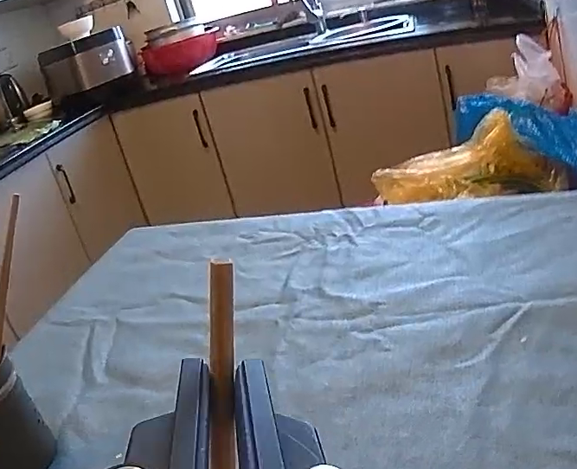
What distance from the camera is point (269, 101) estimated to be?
1.595 meters

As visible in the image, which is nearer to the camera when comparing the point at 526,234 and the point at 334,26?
the point at 526,234

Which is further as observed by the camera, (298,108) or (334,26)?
(334,26)

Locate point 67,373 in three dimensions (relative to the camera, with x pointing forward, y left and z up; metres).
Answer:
(0.475, 0.213, -0.137)

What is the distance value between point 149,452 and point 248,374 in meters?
0.032

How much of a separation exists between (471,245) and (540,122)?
1.660 ft

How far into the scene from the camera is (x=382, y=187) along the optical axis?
38.36 inches

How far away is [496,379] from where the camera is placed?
36.4cm

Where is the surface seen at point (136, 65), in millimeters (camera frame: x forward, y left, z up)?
(1757, 526, 602)

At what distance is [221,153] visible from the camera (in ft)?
5.653

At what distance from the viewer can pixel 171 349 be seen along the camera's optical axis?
0.484 m

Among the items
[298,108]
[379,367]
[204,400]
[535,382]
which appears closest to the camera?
[204,400]

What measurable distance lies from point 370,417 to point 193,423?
0.292 metres

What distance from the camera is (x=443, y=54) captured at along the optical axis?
1403mm

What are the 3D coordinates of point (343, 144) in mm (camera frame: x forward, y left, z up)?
(1607, -172, 274)

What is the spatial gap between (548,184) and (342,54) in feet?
2.560

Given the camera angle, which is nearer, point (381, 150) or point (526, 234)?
point (526, 234)

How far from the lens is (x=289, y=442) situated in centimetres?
9.5

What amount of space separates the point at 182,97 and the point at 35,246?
26.19 inches

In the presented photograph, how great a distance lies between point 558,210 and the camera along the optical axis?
549 millimetres

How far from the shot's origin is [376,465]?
0.322 m

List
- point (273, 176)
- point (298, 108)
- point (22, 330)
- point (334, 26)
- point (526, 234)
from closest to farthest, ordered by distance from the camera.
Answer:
point (526, 234)
point (22, 330)
point (298, 108)
point (273, 176)
point (334, 26)

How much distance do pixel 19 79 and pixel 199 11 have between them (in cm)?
84.1
